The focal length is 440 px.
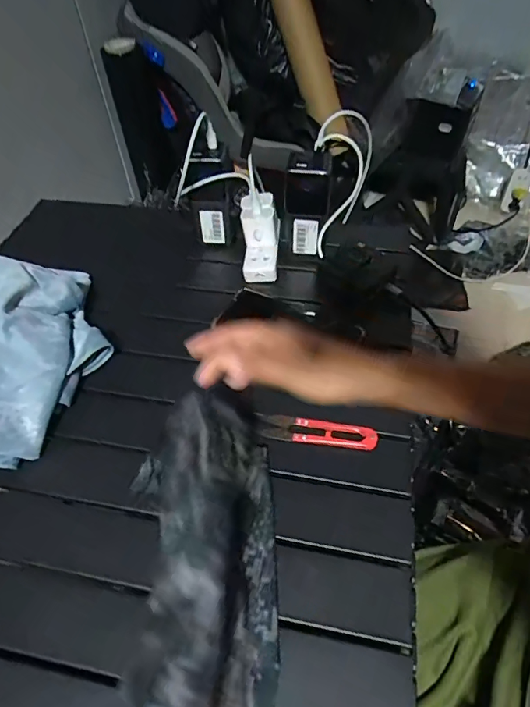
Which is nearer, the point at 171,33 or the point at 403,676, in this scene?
the point at 403,676

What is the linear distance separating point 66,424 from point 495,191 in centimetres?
142.5

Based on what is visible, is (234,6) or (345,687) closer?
(345,687)

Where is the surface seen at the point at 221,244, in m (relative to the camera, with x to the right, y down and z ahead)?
(-0.061, -0.153, 0.621)

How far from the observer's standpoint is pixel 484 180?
136.7 cm

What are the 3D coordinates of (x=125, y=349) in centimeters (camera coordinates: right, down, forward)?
(-16.4, -0.5, 51.9)

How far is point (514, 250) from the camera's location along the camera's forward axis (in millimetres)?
1228

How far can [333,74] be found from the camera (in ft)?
3.39

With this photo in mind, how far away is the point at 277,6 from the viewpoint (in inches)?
39.67

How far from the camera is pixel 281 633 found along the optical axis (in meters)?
0.33

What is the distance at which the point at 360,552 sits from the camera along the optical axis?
0.37 m

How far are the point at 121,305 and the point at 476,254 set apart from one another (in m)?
1.03

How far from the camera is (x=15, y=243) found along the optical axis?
2.122 ft

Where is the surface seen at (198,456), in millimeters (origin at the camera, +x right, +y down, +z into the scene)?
(-49, 75, 323)

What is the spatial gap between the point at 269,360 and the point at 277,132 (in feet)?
3.04

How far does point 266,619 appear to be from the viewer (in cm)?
33.2

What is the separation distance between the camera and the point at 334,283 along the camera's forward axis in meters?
0.55

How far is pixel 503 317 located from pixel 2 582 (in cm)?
114.7

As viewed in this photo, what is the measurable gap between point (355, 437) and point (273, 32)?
1.04m

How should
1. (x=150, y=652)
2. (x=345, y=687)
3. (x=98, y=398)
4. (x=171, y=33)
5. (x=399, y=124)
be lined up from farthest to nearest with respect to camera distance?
1. (x=399, y=124)
2. (x=171, y=33)
3. (x=98, y=398)
4. (x=345, y=687)
5. (x=150, y=652)

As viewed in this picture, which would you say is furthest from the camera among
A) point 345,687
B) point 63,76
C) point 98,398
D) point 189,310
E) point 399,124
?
point 63,76

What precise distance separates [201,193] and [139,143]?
681 mm
